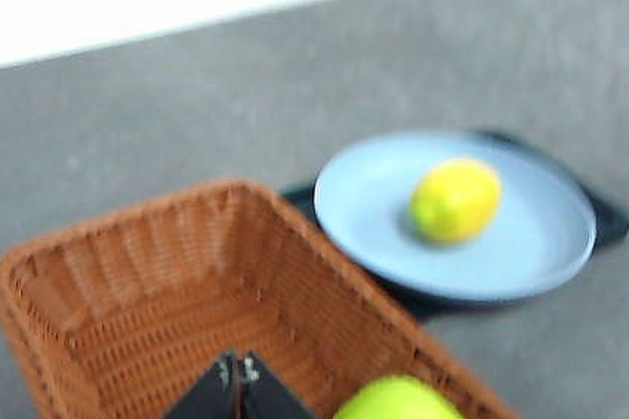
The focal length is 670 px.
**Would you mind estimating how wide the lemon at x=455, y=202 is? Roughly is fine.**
It's about 0.07 m across.

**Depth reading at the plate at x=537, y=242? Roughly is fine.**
0.50 m, roughly.

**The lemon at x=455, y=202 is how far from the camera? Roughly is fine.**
About 0.47 m.

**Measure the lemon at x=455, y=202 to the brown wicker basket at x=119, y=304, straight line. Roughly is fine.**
Straight line: 0.24 m.

